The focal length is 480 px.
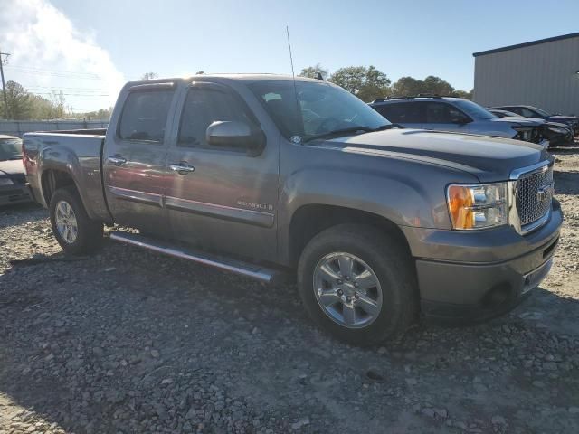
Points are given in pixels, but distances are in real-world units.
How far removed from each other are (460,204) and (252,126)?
63.8 inches

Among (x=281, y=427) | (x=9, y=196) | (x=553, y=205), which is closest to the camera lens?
(x=281, y=427)

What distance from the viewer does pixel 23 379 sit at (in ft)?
10.1

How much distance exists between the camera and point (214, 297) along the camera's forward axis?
4.29m

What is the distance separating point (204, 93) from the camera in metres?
4.11

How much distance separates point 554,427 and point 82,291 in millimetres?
3920

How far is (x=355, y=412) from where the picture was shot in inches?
103

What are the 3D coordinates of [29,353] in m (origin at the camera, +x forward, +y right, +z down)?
(3.38, -1.84, 0.97)

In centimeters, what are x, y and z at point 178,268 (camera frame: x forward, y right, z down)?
(507, -118, 55)

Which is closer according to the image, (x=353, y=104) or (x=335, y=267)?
(x=335, y=267)

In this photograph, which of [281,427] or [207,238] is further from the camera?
[207,238]

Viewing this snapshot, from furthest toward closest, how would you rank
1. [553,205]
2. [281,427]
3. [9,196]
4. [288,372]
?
[9,196] > [553,205] > [288,372] > [281,427]

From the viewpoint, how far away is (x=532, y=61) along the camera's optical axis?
2962 cm

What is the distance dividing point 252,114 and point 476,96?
3271 centimetres

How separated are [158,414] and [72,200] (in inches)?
137

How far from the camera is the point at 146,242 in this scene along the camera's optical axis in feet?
15.1

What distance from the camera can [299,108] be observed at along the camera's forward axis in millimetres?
3824

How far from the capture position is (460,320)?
2877 mm

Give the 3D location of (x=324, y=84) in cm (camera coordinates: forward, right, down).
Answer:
(457, 33, -127)

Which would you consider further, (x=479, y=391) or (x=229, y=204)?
(x=229, y=204)

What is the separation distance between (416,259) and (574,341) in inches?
53.2

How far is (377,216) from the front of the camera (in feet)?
10.2

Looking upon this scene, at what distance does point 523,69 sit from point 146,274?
3150 centimetres
